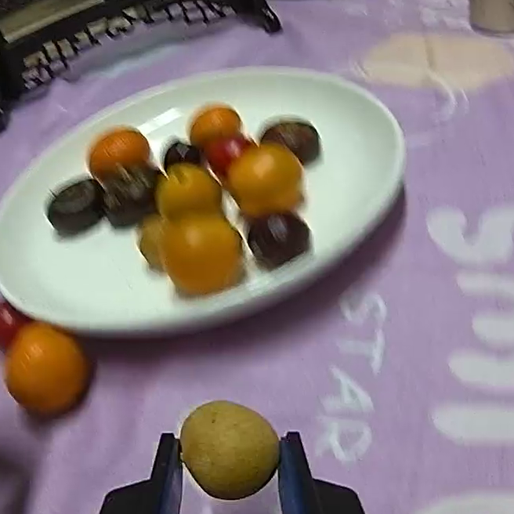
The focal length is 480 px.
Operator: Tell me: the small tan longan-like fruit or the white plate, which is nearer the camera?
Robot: Should be the small tan longan-like fruit.
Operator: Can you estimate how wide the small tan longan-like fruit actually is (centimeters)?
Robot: About 2.3 cm.
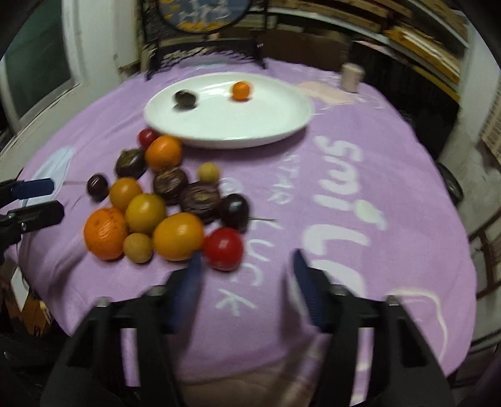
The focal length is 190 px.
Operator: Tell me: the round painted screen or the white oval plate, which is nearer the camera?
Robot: Should be the white oval plate.
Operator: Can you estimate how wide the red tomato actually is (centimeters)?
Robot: About 2.9 cm.
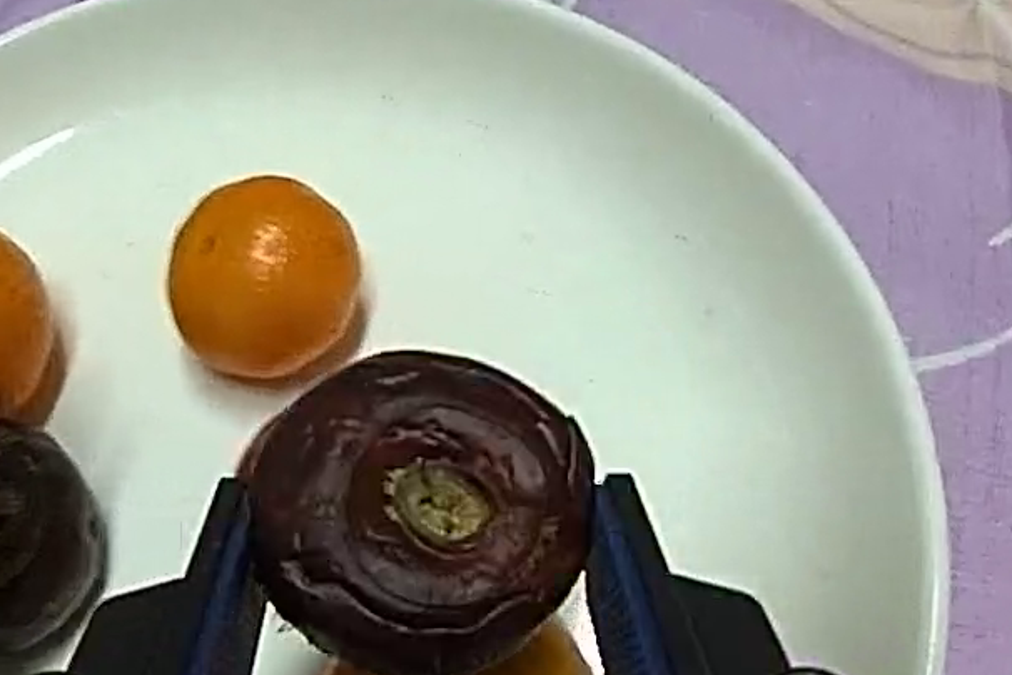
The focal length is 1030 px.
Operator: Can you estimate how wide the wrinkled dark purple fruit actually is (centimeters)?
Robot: About 3.8 cm.
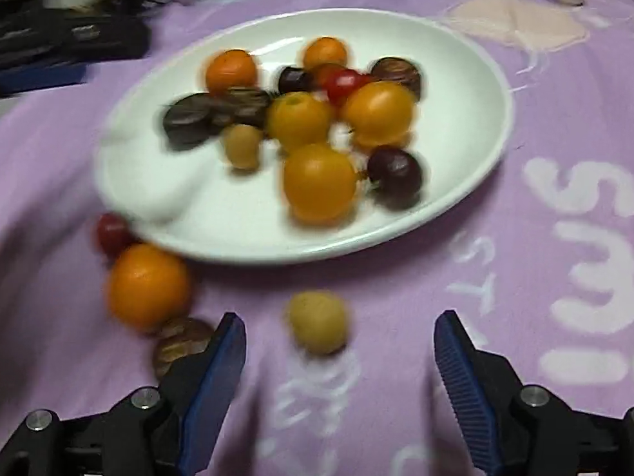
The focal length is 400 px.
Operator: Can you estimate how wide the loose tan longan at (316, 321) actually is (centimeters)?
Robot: About 2.4 cm.
